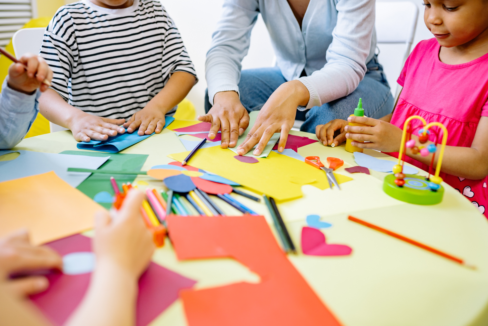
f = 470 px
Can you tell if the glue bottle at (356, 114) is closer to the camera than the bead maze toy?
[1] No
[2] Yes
[1] No
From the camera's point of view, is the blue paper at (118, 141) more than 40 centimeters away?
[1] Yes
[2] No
[1] Yes
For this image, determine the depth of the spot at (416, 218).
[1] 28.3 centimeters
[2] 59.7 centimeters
[2] 59.7 centimeters
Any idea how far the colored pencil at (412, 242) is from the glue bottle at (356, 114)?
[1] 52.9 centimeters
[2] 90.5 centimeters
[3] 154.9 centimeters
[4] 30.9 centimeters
[4] 30.9 centimeters
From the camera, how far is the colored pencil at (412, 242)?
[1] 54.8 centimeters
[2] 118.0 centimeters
[1] 54.8 centimeters
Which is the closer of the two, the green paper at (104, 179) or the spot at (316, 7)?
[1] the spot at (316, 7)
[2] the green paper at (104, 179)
[2] the green paper at (104, 179)
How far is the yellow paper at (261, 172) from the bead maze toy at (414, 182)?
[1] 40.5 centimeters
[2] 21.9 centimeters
[2] 21.9 centimeters
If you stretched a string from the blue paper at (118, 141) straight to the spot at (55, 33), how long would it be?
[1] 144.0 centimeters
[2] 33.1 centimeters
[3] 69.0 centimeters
[2] 33.1 centimeters
